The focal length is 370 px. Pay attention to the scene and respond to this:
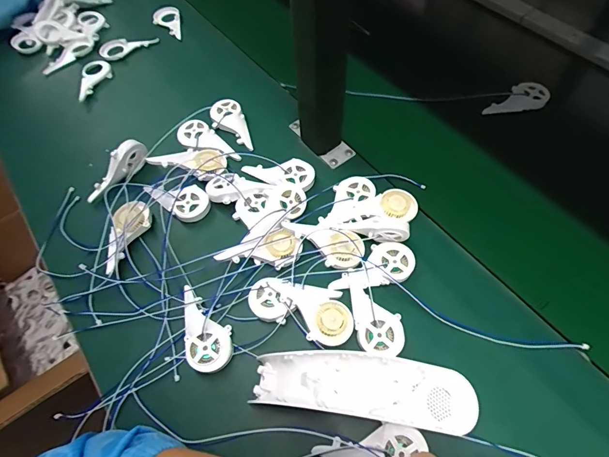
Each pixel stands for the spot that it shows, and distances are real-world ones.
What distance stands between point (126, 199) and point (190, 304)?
6.44 inches

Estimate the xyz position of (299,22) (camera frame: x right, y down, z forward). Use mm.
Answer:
(-5, -200, 361)

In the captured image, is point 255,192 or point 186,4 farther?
point 186,4

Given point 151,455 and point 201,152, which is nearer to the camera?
point 151,455

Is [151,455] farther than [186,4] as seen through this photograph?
No

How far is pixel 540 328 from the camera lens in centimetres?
37.3

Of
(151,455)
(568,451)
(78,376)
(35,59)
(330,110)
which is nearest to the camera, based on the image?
(151,455)

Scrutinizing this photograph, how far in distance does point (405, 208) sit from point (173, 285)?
275mm

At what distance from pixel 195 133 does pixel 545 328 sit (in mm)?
472

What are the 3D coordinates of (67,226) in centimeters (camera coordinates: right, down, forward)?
(-29.6, -0.2, 46.7)

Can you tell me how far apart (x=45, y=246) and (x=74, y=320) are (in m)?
0.106

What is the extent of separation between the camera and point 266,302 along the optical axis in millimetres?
388

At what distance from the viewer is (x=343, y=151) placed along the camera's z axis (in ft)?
1.639

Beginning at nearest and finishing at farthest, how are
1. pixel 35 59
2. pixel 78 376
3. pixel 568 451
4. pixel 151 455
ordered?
pixel 151 455
pixel 568 451
pixel 78 376
pixel 35 59

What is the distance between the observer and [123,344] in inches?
15.66

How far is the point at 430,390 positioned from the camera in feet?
1.099

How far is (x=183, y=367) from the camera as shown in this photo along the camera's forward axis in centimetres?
36.8

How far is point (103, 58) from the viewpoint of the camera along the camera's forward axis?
2.028 ft

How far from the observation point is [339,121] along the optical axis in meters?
0.472

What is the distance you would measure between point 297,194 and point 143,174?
22.1 cm

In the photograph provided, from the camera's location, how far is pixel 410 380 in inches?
13.20

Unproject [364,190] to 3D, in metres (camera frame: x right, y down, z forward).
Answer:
(0.072, -0.046, 0.448)

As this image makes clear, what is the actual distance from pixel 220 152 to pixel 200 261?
0.167 metres
